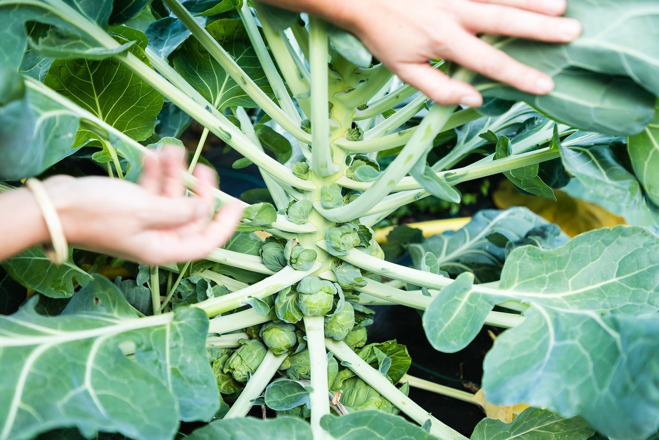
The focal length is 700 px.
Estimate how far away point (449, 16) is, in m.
0.425
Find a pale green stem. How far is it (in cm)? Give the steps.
Pixel: (452, 177)
Endpoints: (339, 183), (559, 152)
Span in pixels = √((559 - 339)² + (183 - 152)²) = 222 px
True span ≈ 18.5 cm
Depth = focal length × true span / span in pixels = 700 × 18.5 / 222 = 58.3 cm
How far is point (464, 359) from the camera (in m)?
0.817
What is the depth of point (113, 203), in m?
0.412
